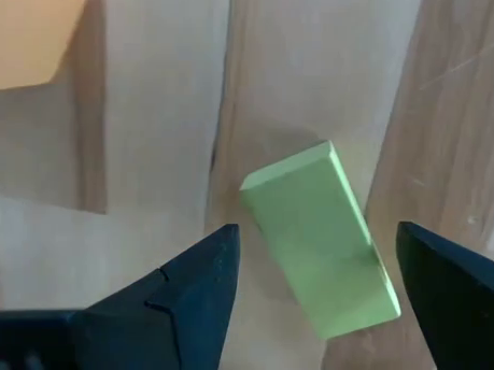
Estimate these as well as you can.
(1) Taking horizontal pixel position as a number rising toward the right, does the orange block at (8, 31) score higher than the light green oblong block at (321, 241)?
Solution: no
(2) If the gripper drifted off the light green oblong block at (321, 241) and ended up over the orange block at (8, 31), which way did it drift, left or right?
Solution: left
